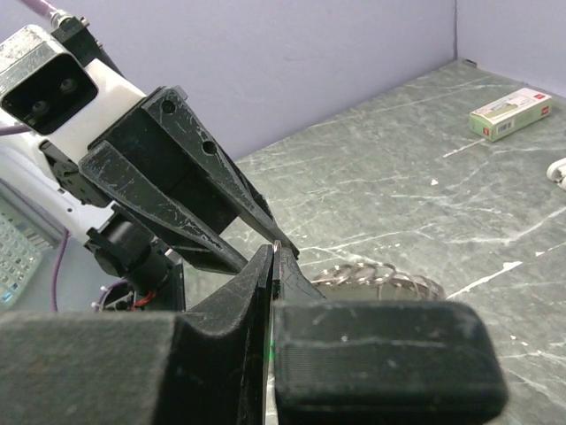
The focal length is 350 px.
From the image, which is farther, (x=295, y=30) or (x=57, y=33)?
(x=295, y=30)

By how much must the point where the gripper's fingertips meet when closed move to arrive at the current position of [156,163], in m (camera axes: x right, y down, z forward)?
(-0.078, -0.045, 0.062)

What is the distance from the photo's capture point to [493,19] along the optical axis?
684 mm

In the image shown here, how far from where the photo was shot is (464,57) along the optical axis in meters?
0.804

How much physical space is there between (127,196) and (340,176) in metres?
0.480

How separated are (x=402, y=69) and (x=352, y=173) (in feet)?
1.145

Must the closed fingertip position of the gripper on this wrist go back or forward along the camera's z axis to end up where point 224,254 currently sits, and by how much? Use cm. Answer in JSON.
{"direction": "forward", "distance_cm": 4.2}

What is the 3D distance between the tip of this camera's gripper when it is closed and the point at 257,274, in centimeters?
4.5

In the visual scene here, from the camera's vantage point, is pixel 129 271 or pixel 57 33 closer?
pixel 57 33

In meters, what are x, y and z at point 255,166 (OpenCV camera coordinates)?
(-0.074, -0.093, 0.750)

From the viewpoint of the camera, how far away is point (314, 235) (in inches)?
21.68

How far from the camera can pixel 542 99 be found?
1.818 feet

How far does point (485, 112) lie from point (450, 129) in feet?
0.217

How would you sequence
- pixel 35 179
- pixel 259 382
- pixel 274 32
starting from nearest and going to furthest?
pixel 259 382 < pixel 35 179 < pixel 274 32

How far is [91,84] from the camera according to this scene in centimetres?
18.4

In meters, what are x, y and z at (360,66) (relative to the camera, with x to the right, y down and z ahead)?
(0.158, -0.320, 0.774)

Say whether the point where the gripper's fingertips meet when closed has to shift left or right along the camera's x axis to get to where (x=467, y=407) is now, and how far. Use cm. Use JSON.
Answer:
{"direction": "right", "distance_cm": 1.8}

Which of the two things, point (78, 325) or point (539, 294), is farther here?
point (539, 294)

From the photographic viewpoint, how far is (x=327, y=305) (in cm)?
3.5

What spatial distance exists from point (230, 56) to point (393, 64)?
0.375 m

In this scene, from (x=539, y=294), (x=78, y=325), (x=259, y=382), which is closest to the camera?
(x=78, y=325)

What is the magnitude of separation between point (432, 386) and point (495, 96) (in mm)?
768

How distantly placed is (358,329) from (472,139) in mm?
650

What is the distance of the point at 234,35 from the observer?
26.14 inches

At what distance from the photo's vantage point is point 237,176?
20.7 centimetres

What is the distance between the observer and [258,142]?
0.807 m

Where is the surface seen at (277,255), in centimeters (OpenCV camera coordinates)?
(-0.4, 1.6, 12.6)
